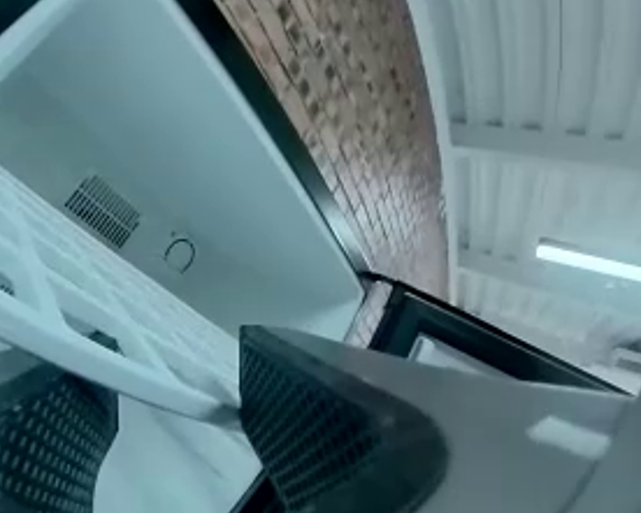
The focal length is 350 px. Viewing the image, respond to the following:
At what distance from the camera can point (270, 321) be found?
0.405 m

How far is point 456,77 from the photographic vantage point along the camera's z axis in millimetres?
2031

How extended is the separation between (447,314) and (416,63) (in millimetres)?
1374

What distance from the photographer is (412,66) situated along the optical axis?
1374mm

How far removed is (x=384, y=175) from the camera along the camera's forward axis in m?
1.359

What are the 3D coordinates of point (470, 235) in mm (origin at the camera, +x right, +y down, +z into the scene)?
(1456, -159, 3629)

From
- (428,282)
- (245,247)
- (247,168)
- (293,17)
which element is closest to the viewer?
(247,168)

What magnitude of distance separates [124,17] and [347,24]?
3.064 feet

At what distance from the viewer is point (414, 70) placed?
4.621 ft

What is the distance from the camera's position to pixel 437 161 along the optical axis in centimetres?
200.4

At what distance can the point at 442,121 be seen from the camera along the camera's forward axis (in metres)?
1.937

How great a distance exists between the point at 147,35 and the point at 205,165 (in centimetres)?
12.5

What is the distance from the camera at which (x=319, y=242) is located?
309 mm

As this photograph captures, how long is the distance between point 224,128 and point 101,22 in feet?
0.323

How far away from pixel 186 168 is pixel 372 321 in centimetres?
23.9

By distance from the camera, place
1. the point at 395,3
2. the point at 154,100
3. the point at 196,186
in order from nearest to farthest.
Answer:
1. the point at 154,100
2. the point at 196,186
3. the point at 395,3

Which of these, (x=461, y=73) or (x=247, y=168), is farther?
(x=461, y=73)

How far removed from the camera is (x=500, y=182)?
273.7cm

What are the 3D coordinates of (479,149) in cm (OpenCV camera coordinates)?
(103.8, -61.8, 227.5)

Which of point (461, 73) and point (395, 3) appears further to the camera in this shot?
point (461, 73)

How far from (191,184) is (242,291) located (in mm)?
174

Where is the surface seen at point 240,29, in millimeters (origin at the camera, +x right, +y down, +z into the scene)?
(-123, -425, 566)

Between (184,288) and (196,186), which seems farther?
(184,288)
